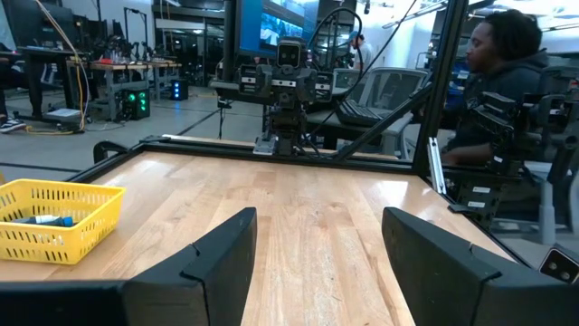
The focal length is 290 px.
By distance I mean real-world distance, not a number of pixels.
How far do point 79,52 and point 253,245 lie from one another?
456.7cm

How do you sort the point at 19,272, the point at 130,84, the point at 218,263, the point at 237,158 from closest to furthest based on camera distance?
the point at 218,263
the point at 19,272
the point at 237,158
the point at 130,84

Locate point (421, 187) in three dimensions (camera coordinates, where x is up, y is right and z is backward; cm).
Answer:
(-5.1, 30.8, -69.6)

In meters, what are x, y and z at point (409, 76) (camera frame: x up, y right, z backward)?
(0.557, 0.728, -1.810)

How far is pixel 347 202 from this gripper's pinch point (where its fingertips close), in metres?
0.481

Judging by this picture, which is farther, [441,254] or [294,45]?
[294,45]

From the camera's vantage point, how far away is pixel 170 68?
5.386m

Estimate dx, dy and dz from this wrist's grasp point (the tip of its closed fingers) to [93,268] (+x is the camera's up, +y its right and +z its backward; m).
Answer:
(-0.100, -0.242, -0.229)

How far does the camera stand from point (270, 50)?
1208 mm

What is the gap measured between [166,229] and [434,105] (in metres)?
0.658

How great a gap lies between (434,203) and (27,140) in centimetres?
403.9

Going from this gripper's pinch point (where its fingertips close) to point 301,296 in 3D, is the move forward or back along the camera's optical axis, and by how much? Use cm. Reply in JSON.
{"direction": "forward", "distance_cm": 22.1}

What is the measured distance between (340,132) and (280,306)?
31.00 inches

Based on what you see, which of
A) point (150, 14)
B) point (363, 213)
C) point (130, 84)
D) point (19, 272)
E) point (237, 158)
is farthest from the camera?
point (150, 14)

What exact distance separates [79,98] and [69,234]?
4.547 meters

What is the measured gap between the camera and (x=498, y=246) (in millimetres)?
472

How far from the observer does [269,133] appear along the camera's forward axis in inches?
34.39

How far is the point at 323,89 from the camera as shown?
574 mm

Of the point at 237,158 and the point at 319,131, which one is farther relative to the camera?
the point at 319,131

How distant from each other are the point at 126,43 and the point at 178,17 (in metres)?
1.177

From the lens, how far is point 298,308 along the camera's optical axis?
0.315m

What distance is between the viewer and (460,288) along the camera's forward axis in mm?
65

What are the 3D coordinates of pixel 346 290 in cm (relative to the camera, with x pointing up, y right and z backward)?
(-14.7, 6.5, -34.6)

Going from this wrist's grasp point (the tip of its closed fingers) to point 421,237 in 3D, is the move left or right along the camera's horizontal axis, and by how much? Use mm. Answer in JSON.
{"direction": "right", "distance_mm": 25}

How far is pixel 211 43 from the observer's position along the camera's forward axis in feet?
17.591

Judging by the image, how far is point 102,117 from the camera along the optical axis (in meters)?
4.266

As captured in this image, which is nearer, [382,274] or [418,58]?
[382,274]
